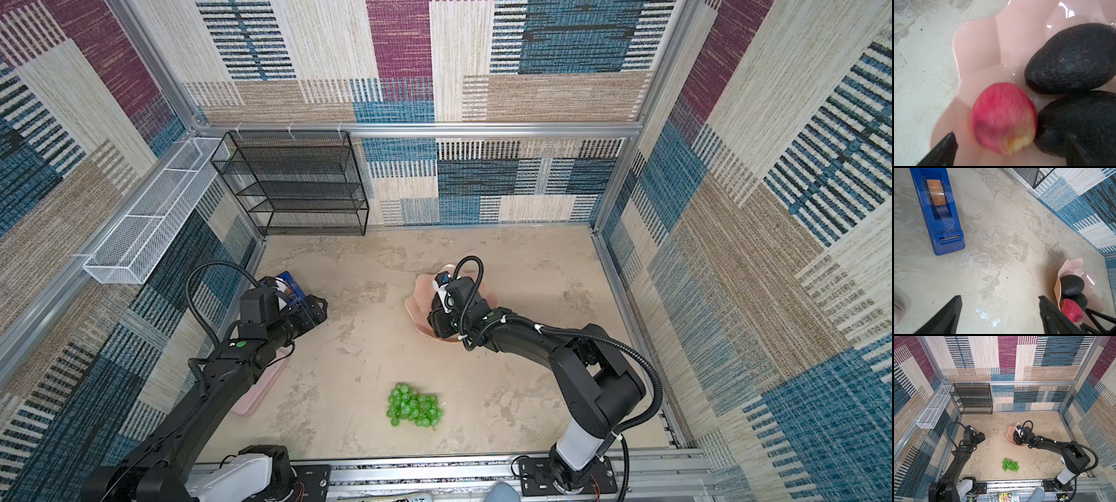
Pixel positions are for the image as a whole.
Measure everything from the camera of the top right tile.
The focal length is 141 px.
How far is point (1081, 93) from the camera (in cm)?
12.0
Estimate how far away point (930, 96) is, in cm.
20.1
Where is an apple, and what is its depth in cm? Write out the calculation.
Position in the image: (1002, 117)
Opposite edges: (974, 137), (1031, 101)
Size in pixels = sqrt((1031 - 974)^2 + (137 - 101)^2) = 67 px
Actual size ≈ 5.6 cm
Depth = focal length * actual size / size in pixels = 141 * 5.6 / 67 = 11.8 cm
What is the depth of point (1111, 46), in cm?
10.6
